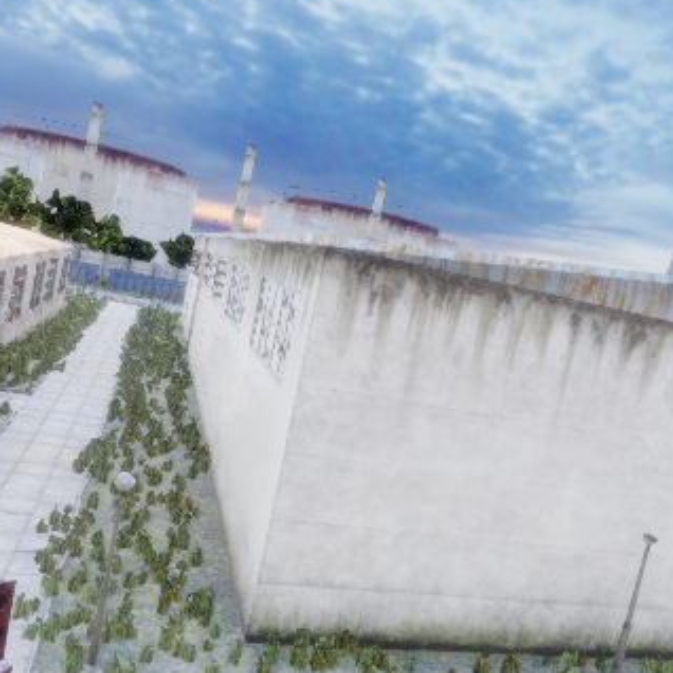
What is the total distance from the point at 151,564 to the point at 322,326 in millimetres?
7202

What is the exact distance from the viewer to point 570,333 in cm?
1424

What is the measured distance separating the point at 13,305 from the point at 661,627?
34022mm

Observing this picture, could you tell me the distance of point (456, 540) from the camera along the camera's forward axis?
46.8 ft

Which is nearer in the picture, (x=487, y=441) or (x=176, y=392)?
(x=487, y=441)

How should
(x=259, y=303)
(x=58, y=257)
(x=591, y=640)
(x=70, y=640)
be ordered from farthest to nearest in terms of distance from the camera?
(x=58, y=257) > (x=259, y=303) > (x=591, y=640) > (x=70, y=640)

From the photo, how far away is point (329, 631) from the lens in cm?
1367

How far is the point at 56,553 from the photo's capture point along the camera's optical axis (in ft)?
50.6

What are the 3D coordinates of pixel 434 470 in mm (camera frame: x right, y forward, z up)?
(2048, 13922, -2798)

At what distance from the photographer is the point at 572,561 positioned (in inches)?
594

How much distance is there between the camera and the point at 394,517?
13843 mm

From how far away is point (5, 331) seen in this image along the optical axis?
1406 inches

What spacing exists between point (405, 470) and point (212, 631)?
4.94 meters

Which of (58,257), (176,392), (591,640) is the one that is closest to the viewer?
(591,640)

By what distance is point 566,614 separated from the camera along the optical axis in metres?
15.3

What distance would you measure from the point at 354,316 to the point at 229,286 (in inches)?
594

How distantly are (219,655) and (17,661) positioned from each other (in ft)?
11.4

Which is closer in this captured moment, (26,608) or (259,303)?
(26,608)

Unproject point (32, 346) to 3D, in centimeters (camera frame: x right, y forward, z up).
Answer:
(-1639, 3709, -57)

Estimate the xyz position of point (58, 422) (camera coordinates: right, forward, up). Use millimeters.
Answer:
(-10235, 25236, -3202)

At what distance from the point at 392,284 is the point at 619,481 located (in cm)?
709

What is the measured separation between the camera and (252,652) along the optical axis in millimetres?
13171

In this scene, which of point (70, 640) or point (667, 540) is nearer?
point (70, 640)
